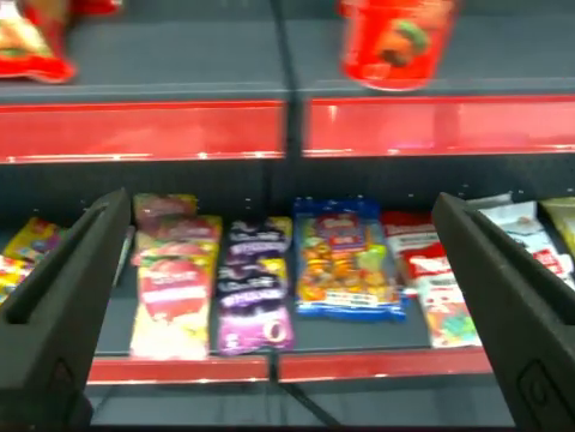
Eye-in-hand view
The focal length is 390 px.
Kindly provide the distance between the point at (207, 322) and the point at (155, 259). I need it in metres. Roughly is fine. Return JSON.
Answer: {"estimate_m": 0.13}
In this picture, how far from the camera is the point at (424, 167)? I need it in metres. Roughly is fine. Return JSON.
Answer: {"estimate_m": 0.73}
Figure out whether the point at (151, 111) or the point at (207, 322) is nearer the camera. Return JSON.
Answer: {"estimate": "point at (151, 111)"}
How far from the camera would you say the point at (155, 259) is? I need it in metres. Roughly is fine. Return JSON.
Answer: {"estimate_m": 0.63}
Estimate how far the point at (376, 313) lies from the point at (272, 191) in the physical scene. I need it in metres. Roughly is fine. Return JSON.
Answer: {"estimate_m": 0.28}
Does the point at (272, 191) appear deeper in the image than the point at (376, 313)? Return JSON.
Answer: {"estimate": true}
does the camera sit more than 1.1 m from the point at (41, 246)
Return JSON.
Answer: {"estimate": false}
